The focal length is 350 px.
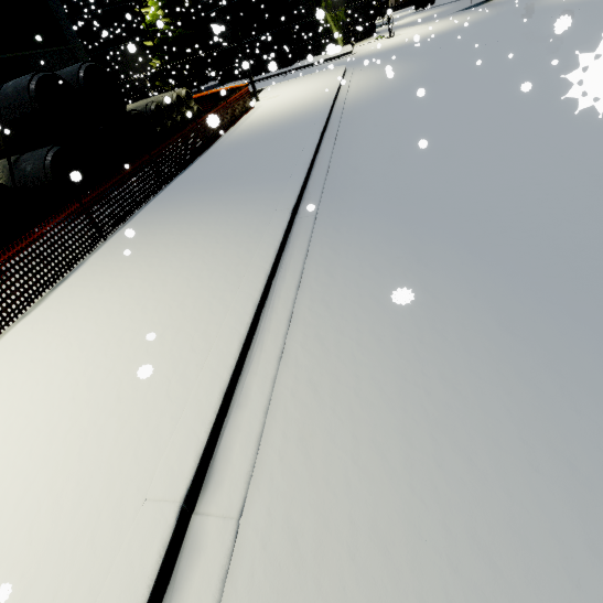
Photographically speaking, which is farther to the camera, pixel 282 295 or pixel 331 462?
pixel 282 295

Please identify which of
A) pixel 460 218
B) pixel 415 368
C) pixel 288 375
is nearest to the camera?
pixel 415 368

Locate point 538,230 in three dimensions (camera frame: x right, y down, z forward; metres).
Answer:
(3.09, -0.93, 4.65)

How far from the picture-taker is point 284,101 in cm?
1622

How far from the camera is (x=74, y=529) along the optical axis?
284cm

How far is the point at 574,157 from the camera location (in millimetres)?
5897

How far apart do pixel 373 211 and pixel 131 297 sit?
4277 millimetres

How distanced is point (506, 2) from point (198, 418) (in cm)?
3980

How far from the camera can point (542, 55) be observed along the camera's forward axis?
11.7 m

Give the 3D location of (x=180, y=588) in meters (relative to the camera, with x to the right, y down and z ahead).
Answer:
(-0.85, 1.98, 2.55)

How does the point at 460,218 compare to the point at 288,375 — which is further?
the point at 460,218

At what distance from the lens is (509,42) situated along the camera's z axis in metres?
14.9

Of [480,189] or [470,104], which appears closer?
[480,189]

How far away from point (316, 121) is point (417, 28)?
27.4 metres

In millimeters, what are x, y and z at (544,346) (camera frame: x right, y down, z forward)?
(2235, 407, 3354)

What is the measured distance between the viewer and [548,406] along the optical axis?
116 inches

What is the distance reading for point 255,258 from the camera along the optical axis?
5334 mm

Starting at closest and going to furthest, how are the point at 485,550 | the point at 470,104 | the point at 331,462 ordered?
the point at 485,550 < the point at 331,462 < the point at 470,104

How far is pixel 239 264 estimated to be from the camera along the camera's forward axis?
542cm

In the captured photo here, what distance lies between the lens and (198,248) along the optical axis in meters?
6.20

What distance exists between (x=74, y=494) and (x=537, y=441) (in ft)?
12.4

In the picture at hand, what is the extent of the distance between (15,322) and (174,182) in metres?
5.87

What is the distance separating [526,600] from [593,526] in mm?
635
